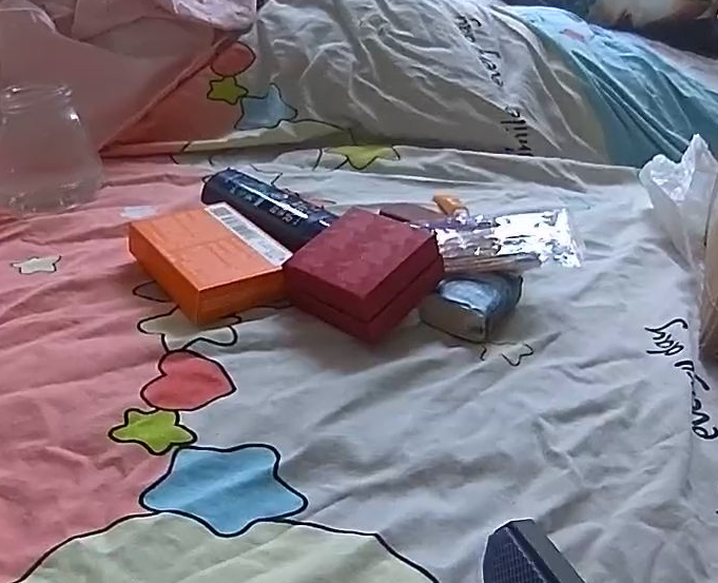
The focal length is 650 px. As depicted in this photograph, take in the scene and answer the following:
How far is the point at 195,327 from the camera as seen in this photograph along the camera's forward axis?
362 mm

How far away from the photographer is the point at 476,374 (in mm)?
347

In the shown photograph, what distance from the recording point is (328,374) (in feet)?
1.107

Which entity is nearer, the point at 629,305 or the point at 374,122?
the point at 629,305

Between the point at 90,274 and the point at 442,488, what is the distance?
25.5 cm

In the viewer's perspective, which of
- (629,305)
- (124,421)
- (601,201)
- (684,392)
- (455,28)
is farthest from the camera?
(455,28)

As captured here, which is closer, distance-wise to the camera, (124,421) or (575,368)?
(124,421)

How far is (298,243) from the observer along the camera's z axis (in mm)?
425

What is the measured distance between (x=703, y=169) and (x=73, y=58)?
58.3 cm

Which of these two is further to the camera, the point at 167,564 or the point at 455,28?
the point at 455,28

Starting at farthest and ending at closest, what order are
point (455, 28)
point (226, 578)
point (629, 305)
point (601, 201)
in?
point (455, 28) → point (601, 201) → point (629, 305) → point (226, 578)

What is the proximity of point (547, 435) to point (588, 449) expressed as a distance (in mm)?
23

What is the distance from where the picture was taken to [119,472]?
0.267 meters

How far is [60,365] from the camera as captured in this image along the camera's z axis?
1.041 ft

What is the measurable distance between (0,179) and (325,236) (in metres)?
0.282

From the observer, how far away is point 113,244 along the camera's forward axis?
1.429 ft

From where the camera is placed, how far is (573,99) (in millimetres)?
685

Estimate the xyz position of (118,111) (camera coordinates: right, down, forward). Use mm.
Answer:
(-219, -174, 565)

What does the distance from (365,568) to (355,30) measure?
560 mm

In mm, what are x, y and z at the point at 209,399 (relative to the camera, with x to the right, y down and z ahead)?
(-74, 53, 312)

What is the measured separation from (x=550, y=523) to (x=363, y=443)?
0.095 m

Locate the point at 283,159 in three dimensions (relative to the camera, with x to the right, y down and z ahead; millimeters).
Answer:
(-68, -123, 597)

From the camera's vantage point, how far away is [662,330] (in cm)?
41.0
